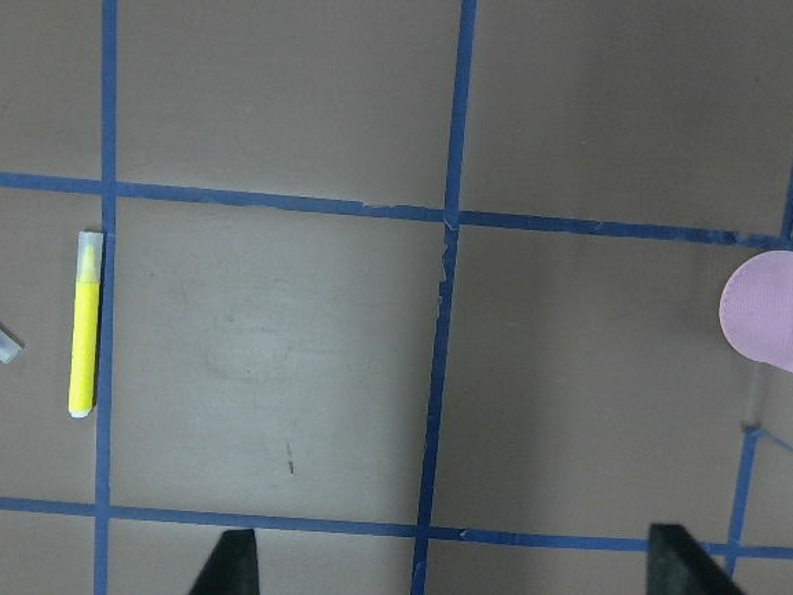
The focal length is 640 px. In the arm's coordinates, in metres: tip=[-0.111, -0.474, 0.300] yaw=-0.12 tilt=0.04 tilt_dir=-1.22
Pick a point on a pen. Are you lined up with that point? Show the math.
Pen: at (81, 391)
Where the gripper would land: (407, 328)
Gap right in the image ≈ -0.237 m
Gap up in the image ≈ -0.043 m
Image right, in the arm's axes = (cos(yaw), sin(yaw)) = (cos(-0.12), sin(-0.12)) = (0.993, -0.120)
Image up, in the arm's axes = (-sin(yaw), cos(yaw)) = (0.120, 0.993)
Move = gap right * image right + gap up * image up = -0.237 * (0.993, -0.120) + (-0.043) * (0.120, 0.993) = (-0.241, -0.014) m
New position = tip + move = (-0.111, -0.474) + (-0.241, -0.014) = (-0.352, -0.488) m
Length of the move = sqrt((-0.241)^2 + (-0.014)^2) = 0.241 m
Lined up (within 0.02 m)? 0.241 >= 0.02, so no
